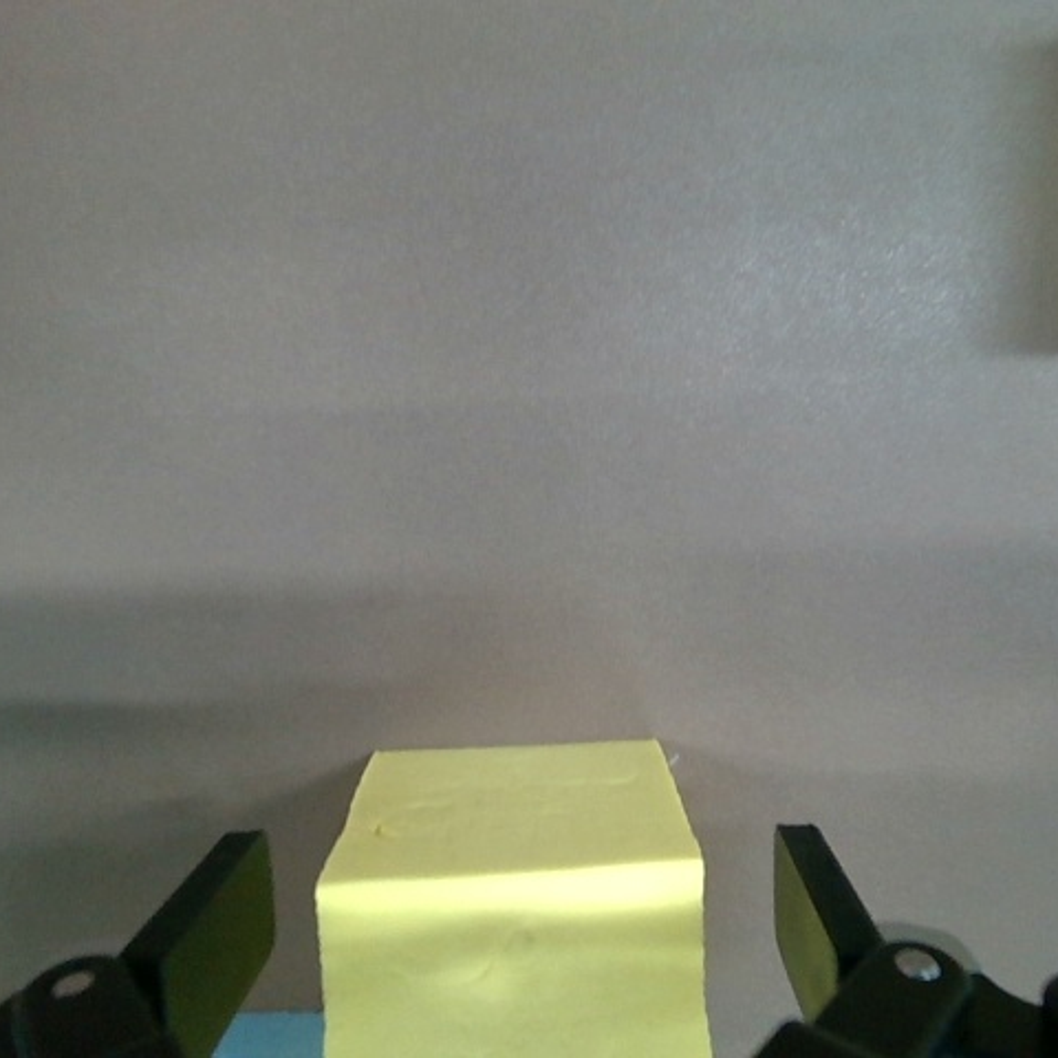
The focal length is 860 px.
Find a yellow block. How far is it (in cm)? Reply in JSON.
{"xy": [510, 893], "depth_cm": 12.7}
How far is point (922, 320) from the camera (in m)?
0.183
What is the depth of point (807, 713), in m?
0.190
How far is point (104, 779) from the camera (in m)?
0.182
